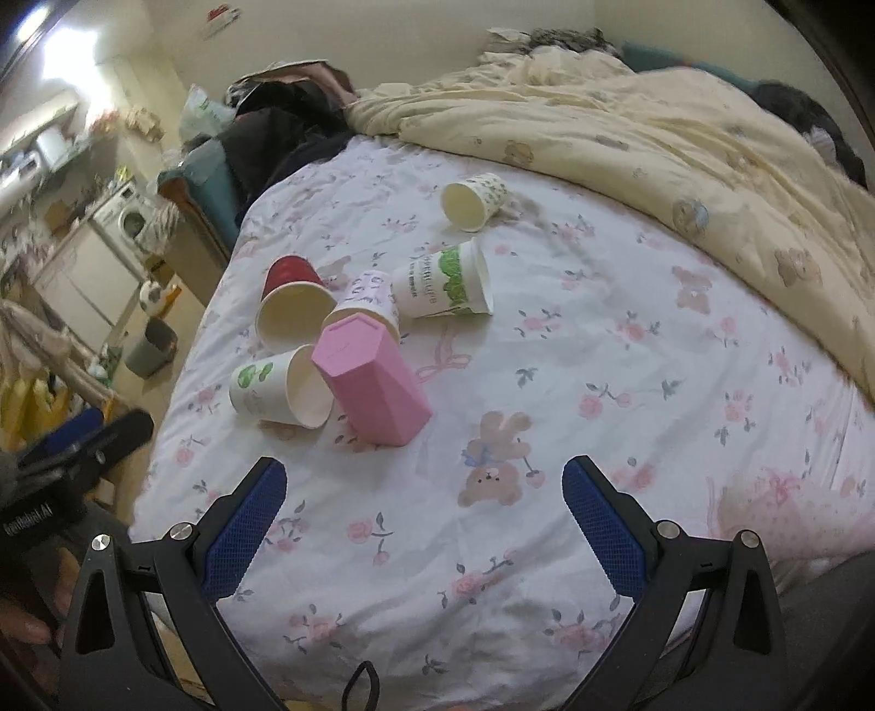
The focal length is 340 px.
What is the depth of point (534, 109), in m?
0.45
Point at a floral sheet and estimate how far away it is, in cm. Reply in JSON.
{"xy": [438, 559], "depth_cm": 19.7}
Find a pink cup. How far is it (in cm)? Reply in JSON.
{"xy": [356, 356], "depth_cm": 20.6}
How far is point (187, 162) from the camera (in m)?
0.43
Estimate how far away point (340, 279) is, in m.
0.41
